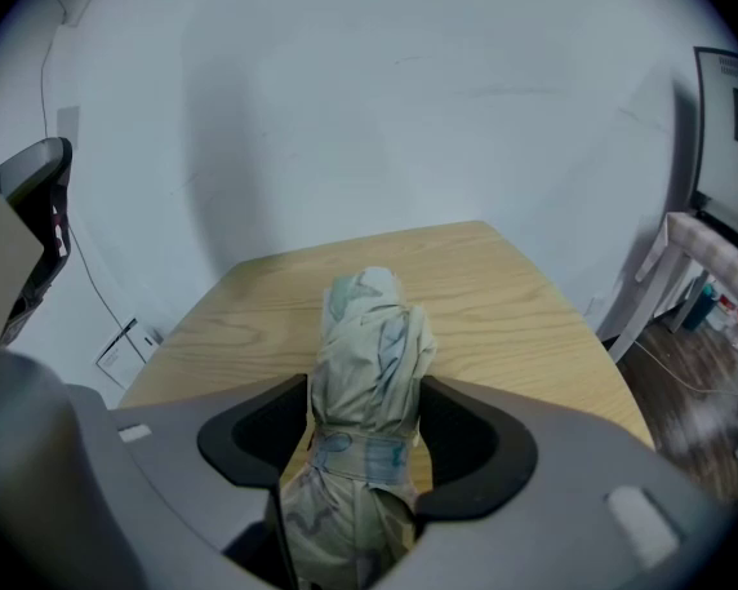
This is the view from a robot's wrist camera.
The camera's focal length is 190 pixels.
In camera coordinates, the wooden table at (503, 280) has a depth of 211 millimetres.
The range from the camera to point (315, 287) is 291 millimetres.
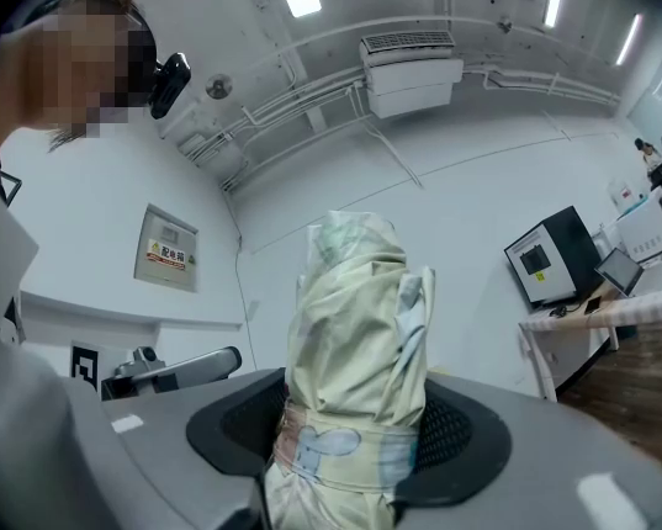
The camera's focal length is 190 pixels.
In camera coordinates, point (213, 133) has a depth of 1462 millimetres.
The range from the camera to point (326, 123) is 1897 millimetres.
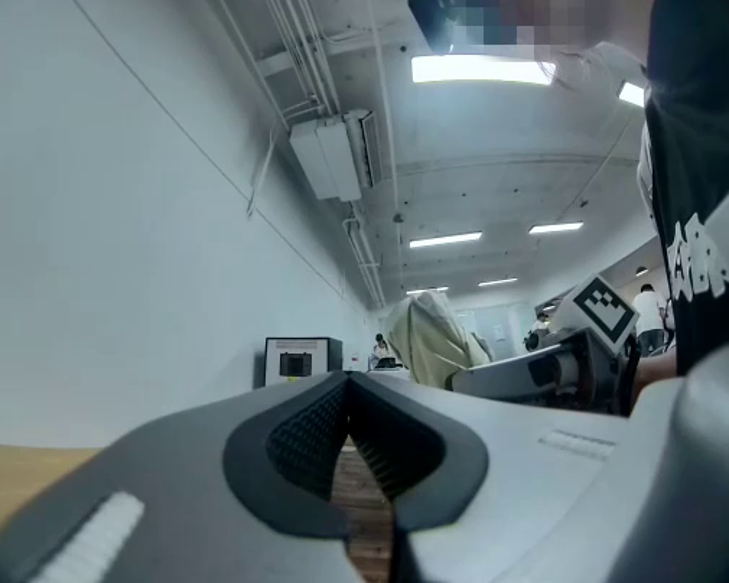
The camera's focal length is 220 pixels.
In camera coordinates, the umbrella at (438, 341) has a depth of 205 millimetres.
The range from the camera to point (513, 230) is 4622 millimetres.
